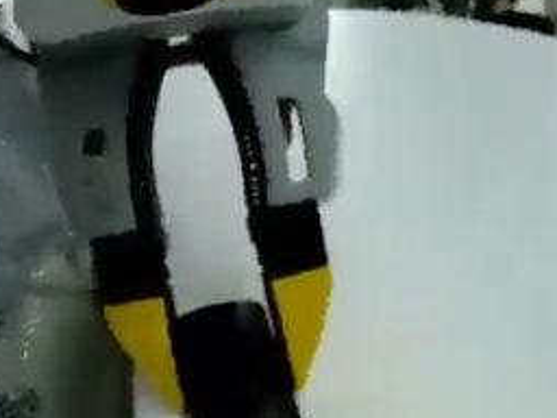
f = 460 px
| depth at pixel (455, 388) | 16 cm |
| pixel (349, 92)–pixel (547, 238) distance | 21 cm |
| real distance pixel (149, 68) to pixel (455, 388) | 16 cm |
